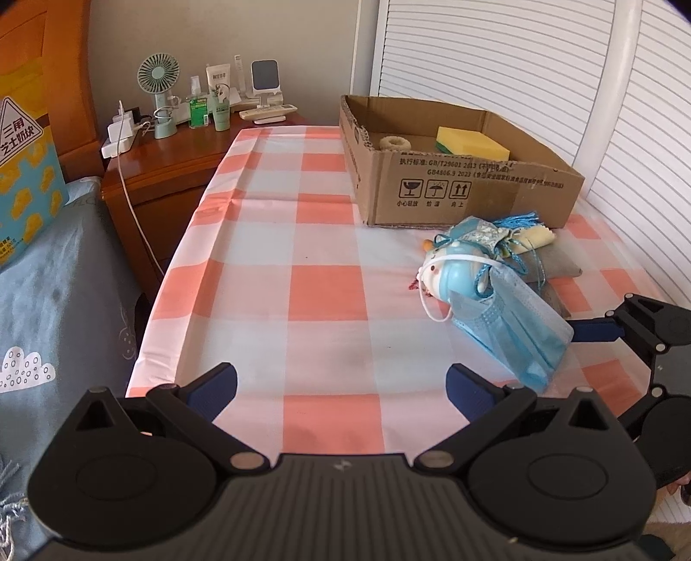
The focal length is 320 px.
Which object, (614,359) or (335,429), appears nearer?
(335,429)

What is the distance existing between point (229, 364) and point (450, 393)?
9.6 centimetres

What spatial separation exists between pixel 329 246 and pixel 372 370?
0.12m

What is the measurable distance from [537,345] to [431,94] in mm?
811

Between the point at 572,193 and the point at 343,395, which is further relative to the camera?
the point at 572,193

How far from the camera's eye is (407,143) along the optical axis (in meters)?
0.39

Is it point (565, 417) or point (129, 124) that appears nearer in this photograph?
point (565, 417)

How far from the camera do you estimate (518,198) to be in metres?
0.28

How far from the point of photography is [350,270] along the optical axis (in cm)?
25.4

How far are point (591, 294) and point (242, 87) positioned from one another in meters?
0.89

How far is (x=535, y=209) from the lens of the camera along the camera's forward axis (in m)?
0.29

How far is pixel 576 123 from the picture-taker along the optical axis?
421 millimetres

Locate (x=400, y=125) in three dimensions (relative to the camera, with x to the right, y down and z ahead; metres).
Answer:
(0.092, -0.255, 0.448)

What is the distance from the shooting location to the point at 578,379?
0.610ft

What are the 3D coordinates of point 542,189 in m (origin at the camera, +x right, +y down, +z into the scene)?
(0.205, -0.103, 0.271)

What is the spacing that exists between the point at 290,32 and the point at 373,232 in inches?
33.61

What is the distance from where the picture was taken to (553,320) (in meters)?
0.17

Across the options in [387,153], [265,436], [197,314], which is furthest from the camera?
[387,153]

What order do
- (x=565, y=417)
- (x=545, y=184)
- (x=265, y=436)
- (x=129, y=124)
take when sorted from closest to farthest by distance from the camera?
(x=565, y=417) → (x=265, y=436) → (x=545, y=184) → (x=129, y=124)

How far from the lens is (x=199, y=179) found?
20.91 inches

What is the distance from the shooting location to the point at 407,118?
440 mm

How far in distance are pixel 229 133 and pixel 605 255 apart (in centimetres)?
71.3

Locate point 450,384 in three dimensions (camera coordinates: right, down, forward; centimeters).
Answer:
(4.7, 4.1, 13.1)
